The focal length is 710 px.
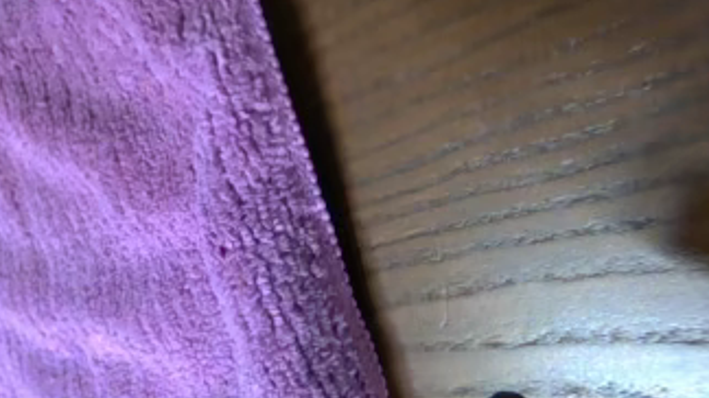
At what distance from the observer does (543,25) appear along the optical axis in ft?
0.390

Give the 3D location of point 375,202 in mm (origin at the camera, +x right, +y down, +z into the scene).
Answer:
(3, 1, 146)

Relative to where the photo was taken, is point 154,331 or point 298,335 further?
point 154,331

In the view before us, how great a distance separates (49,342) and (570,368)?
7.01 inches

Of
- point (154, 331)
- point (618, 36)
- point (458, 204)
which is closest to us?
point (618, 36)

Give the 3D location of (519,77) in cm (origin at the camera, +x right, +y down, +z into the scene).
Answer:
(2.7, -2.0, 12.3)

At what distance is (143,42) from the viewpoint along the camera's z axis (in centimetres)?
16.7

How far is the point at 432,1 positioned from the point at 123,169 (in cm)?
9.6

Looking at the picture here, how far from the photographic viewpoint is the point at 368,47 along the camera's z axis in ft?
0.453

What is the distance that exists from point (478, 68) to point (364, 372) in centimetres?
6.6

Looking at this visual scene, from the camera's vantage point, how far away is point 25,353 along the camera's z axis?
0.249 m

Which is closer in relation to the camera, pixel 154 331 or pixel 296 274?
pixel 296 274

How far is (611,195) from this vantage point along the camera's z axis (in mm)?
120

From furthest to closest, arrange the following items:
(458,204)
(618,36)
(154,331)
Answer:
(154,331)
(458,204)
(618,36)

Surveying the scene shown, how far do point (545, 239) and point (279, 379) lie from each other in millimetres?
60

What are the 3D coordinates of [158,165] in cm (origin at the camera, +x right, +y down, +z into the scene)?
(-5.1, -0.9, 17.8)

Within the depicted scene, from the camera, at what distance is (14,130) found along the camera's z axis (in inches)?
7.94

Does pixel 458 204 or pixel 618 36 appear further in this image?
pixel 458 204

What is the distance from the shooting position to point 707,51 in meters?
0.108

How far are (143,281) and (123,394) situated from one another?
0.146 feet

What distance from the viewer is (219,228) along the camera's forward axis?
0.486 feet

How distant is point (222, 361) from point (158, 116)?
0.216 ft

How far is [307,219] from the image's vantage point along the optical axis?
146mm
